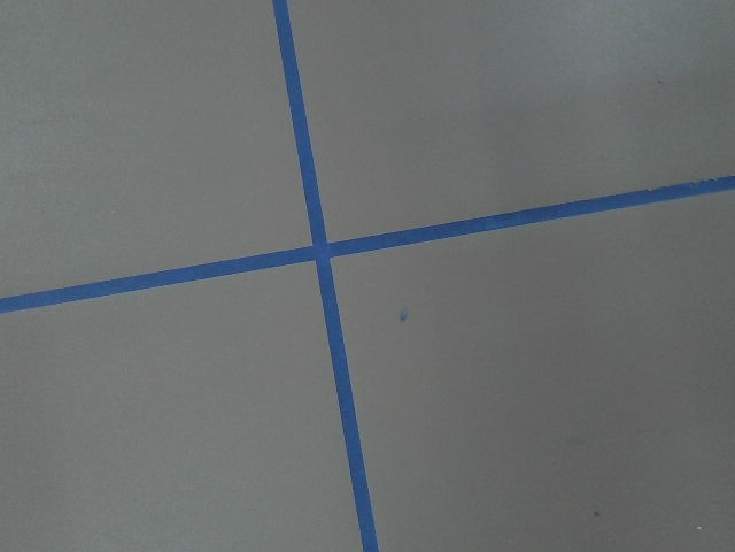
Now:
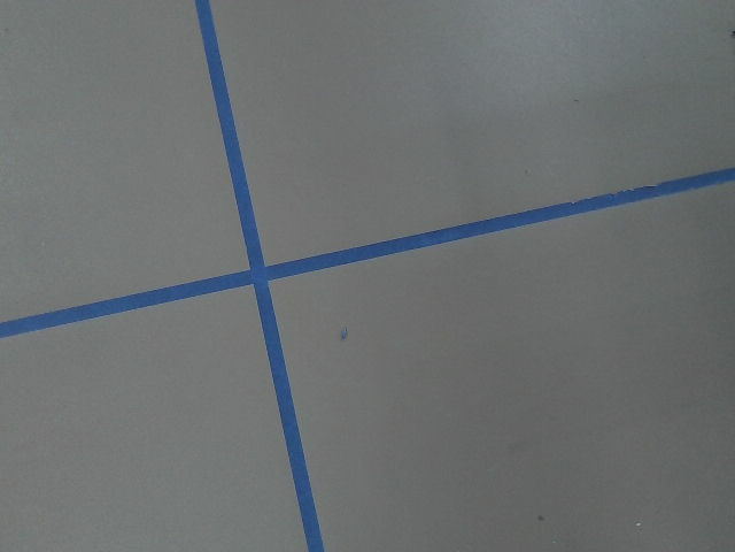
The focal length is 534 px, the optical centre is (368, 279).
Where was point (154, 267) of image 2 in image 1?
[219, 239]
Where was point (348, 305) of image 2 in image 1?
[409, 286]
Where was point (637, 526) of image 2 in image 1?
[698, 529]
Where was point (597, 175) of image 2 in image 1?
[678, 162]
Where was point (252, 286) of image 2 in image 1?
[314, 263]
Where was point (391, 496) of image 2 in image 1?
[444, 480]
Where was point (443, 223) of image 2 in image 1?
[512, 207]
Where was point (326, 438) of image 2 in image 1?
[382, 419]
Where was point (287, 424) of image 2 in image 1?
[343, 402]
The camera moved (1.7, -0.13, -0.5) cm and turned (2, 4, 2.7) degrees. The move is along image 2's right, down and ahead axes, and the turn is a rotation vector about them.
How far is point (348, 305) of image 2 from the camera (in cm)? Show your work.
In image 1: (409, 286)
Lens distortion: small
Without the rotation = (409, 286) rotated by (-2, -4, -2.7) degrees = (372, 304)
Shift in x = 372 - 348 = 24 px
Pixels from centre = 372 - 368 = 4 px
Depth = (focal length * move right - pixels from centre * move ahead) / shift = (534 * 1.7 - 4 * (-0.5)) / 24 = (907.8 - (-2)) / 24 = 909.8 / 24 = 37.9 cm
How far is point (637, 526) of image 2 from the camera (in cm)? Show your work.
In image 1: (698, 529)
Lens distortion: small
Without the rotation = (698, 529) rotated by (-2, -4, -2.7) degrees = (665, 527)
Shift in x = 665 - 637 = 28 px
Pixels from centre = 665 - 368 = 297 px
Depth = (focal length * move right - pixels from centre * move ahead) / shift = (534 * 1.7 - 297 * (-0.5)) / 28 = (907.8 - (-148.5)) / 28 = 1056.3 / 28 = 37.7 cm
